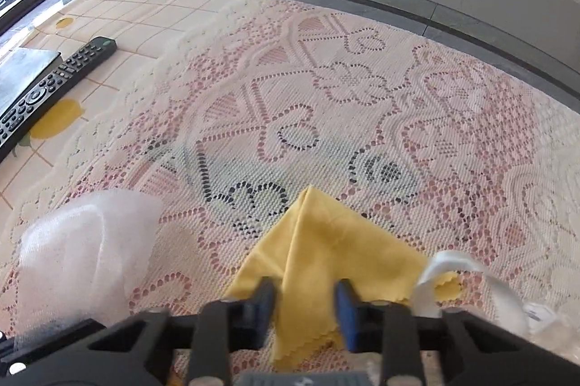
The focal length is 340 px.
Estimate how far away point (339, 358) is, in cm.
14.2
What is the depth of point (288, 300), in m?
0.134
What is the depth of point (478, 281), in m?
0.167
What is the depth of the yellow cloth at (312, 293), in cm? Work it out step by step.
Physical size ≈ 6.5 cm
Edge pixels: (276, 336), (373, 224)
Apparent size = √((373 - 276)² + (336 - 224)²) = 148 px
Depth = focal length × physical size / apparent size = 340 × 6.5 / 148 = 14.9 cm
